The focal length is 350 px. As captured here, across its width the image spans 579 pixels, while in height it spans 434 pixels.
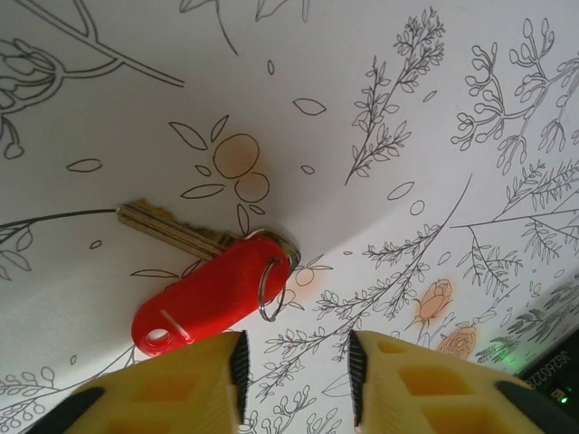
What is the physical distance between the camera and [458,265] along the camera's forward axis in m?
0.148

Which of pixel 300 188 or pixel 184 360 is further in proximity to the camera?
pixel 300 188

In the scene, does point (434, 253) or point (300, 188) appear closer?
point (300, 188)

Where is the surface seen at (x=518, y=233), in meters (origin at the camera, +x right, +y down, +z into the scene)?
(0.102, 0.007, 0.158)

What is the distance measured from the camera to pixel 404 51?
0.103m

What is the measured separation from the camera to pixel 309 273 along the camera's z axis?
4.60 inches

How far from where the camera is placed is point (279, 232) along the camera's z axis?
0.107 m

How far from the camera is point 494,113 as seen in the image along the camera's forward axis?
0.414 feet

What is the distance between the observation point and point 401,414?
5.5cm

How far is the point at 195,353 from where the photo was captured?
76mm

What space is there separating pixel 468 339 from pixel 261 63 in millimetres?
159

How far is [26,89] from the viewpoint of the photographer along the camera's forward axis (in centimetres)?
7.1

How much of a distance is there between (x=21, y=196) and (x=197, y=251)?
0.042 meters

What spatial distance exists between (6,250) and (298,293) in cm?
8.0

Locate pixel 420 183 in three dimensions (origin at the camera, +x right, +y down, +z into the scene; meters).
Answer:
(0.045, -0.012, 0.123)

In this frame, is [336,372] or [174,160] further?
[336,372]

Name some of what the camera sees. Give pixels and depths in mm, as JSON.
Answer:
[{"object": "counter", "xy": [434, 117], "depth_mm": 116}, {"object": "red-headed key", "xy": [204, 294], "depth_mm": 99}]
